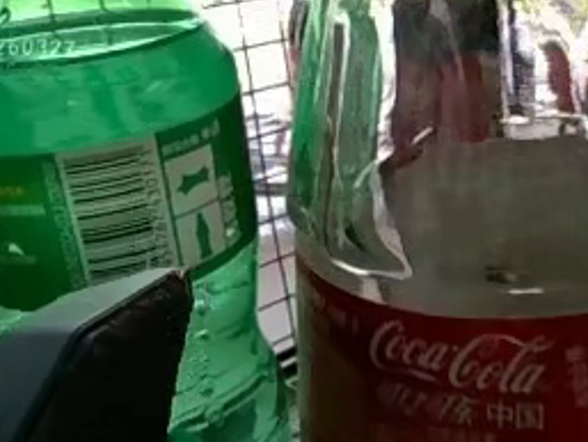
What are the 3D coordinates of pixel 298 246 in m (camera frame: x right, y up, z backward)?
(0.001, -0.002, -0.089)

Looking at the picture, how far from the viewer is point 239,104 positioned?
18.8cm

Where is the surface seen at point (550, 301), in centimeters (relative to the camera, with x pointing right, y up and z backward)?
(2.3, -0.7, -7.9)

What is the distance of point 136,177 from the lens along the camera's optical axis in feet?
0.55

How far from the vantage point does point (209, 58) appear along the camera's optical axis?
0.590 ft

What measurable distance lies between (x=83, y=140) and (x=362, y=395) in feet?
0.31

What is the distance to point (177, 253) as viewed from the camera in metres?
0.18

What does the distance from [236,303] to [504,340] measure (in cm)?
11.9

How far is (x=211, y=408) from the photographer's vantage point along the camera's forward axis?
19.7 cm

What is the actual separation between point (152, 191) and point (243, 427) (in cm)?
6.5

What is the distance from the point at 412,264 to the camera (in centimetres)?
8.3

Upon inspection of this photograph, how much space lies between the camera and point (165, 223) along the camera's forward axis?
6.85 inches

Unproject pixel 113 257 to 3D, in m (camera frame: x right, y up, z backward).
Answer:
(-0.033, -0.007, -0.172)

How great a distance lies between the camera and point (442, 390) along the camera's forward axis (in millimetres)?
83

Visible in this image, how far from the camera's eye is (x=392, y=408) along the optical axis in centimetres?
8.6
